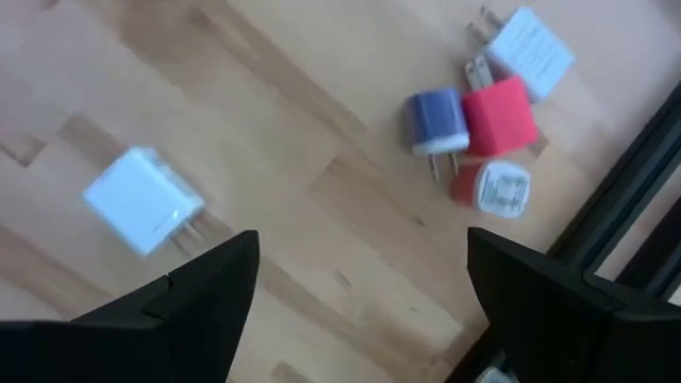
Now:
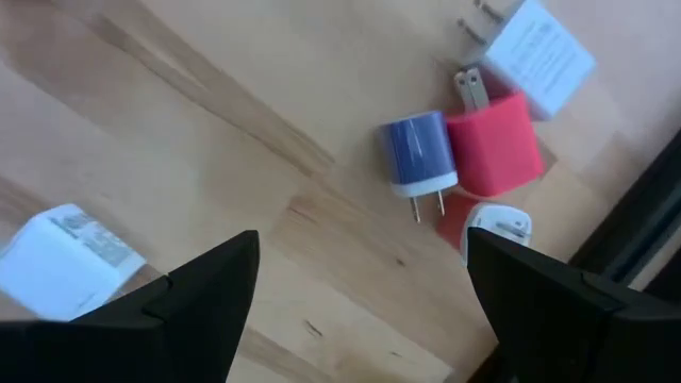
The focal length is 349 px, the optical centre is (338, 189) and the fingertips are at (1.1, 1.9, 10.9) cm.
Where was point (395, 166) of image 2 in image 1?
[417, 128]
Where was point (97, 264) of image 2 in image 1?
[173, 193]
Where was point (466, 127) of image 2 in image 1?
[475, 99]
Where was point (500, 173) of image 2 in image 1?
[502, 138]
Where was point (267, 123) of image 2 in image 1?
[314, 96]
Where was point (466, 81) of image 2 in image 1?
[475, 67]
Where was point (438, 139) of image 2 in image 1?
[453, 107]
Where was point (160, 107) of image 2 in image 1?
[229, 78]
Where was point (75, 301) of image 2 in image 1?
[152, 223]
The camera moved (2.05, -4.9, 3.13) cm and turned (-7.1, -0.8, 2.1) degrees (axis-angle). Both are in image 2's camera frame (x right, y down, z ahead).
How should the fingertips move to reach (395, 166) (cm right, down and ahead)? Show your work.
Same point in image 1: (417, 128)
Lens distortion: small
Corrected for the turn = (417, 128) rotated by (7.1, 0.8, -2.1) degrees = (421, 79)
Shift in y = 79 - 166 = -87 px
Pixels from centre = 79 - 189 = -110 px
Depth = (focal length · move down - pixels from centre · move ahead) / shift = (349 · (-4.9) - (-110) · 3.13) / (-87) = (-1710.1 - (-344.3)) / (-87) = -1365.8 / (-87) = 15.7 cm
Right of the camera = (x - centre x) · depth / focal length = (395 - 338) · 15.7 / 349 = 2.6 cm
Down from the camera = (y - centre y) · depth / focal length = (166 - 189) · 15.7 / 349 = -1.0 cm
From the fingertips = (right, down, depth) - fingertips = (2.6, -1.0, 15.7) - (1.1, 1.9, 10.9) = (1.5, -2.9, 4.8) cm
Is that point where the fingertips would close? no
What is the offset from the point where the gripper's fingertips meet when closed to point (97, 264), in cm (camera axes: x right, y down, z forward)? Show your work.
Same point in image 1: (173, 193)
Lens distortion: small
Corrected for the turn = (173, 193) rotated by (7.1, 0.8, -2.1) degrees = (178, 156)
Shift in y = 156 - 264 = -108 px
Pixels from centre = 156 - 189 = -33 px
Depth = (focal length · move down - pixels from centre · move ahead) / shift = (349 · (-4.9) - (-33) · 3.13) / (-108) = (-1710.1 - (-103.29)) / (-108) = -1606.81 / (-108) = 14.9 cm
Right of the camera = (x - centre x) · depth / focal length = (97 - 338) · 14.9 / 349 = -10.3 cm
Down from the camera = (y - centre y) · depth / focal length = (264 - 189) · 14.9 / 349 = 3.2 cm
From the fingertips = (right, down, depth) - fingertips = (-10.3, 3.2, 14.9) - (1.1, 1.9, 10.9) = (-11.4, 1.3, 4.0) cm
Is that point where the fingertips would close? no
